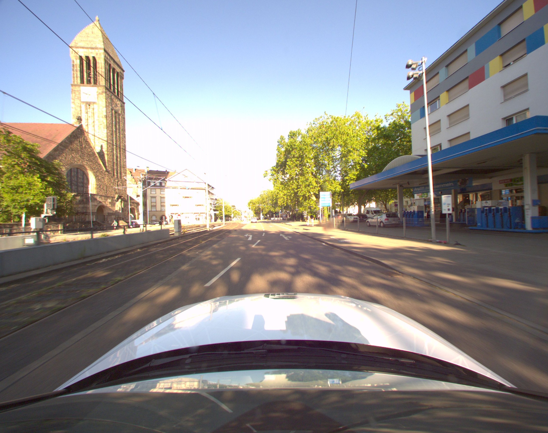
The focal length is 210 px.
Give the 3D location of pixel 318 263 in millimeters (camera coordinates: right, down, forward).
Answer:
(1266, 1504, 6426)

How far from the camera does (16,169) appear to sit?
2097cm

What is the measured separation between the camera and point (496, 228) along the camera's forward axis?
12.5 m

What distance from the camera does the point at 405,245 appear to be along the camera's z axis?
28.5 feet

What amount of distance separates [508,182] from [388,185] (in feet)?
30.3

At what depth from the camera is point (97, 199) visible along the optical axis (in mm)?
39583

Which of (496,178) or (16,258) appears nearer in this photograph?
(16,258)

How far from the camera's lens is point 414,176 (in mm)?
18304

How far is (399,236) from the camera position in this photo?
36.3 feet

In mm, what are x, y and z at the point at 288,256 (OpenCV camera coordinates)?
(411, 1509, 7677)

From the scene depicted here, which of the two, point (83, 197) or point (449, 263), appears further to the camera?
point (83, 197)

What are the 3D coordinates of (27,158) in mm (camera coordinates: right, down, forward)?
(-31968, -7096, 26144)

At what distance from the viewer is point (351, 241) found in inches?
416

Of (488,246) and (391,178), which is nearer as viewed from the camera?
(488,246)

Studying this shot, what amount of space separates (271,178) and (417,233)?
3134 centimetres

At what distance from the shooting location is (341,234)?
14.3 m

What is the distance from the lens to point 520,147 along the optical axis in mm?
10253

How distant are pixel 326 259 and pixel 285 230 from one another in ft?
45.8

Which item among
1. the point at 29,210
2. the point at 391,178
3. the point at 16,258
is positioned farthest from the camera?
the point at 29,210

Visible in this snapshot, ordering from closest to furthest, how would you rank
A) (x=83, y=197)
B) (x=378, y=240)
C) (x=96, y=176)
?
1. (x=378, y=240)
2. (x=83, y=197)
3. (x=96, y=176)

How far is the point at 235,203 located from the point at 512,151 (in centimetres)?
6278

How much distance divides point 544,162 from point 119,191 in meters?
68.8

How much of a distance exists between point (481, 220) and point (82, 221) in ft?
176
